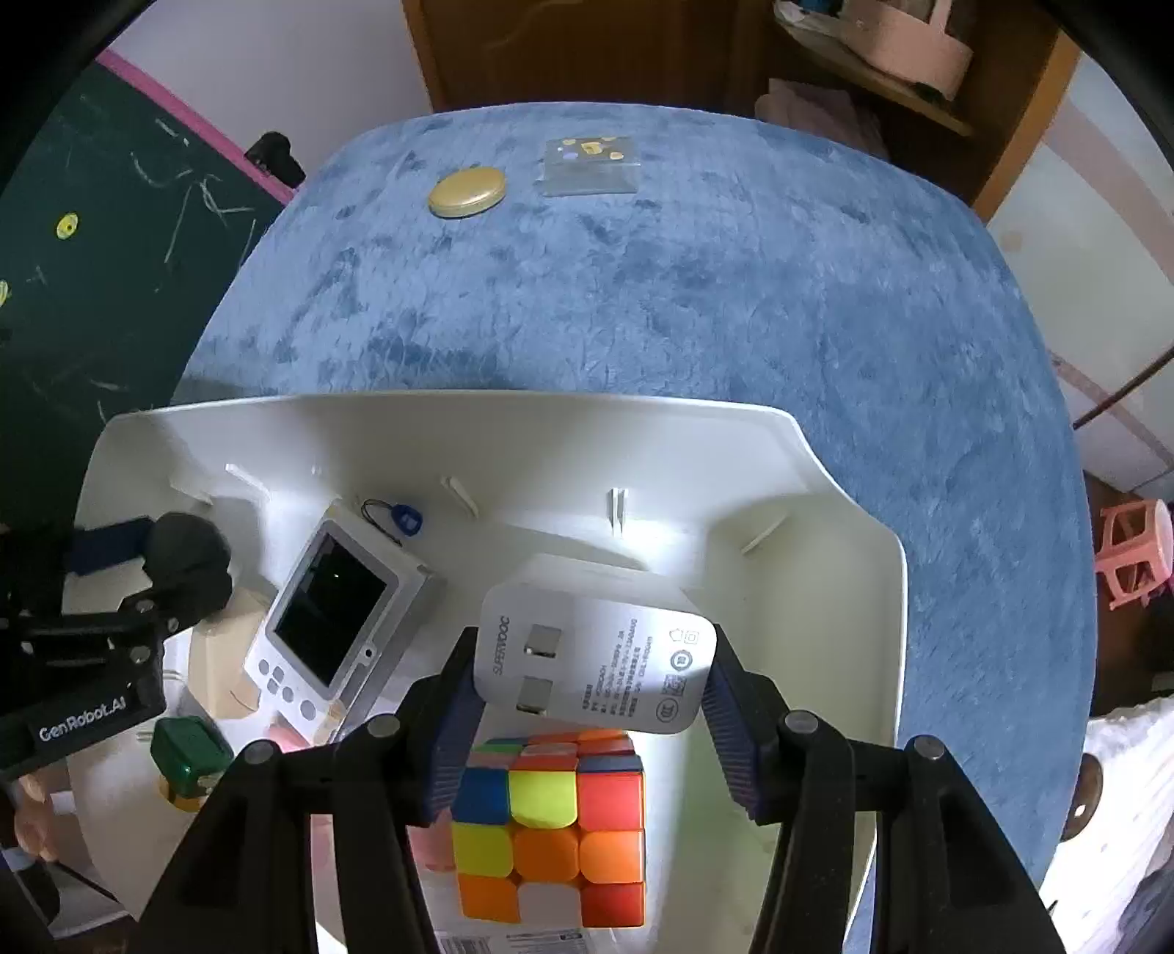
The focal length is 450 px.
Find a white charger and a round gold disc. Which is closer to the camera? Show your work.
White charger: at (595, 656), depth ≈ 9.6 cm
Round gold disc: at (468, 191), depth ≈ 22.2 cm
Depths: 9.6 < 22.2
Closer to the camera: white charger
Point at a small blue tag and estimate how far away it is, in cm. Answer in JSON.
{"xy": [403, 519], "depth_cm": 17.3}
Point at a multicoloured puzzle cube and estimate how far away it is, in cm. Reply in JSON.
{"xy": [546, 823], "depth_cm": 9.8}
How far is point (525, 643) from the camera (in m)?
0.096
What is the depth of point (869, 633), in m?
0.088
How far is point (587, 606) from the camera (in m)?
0.095
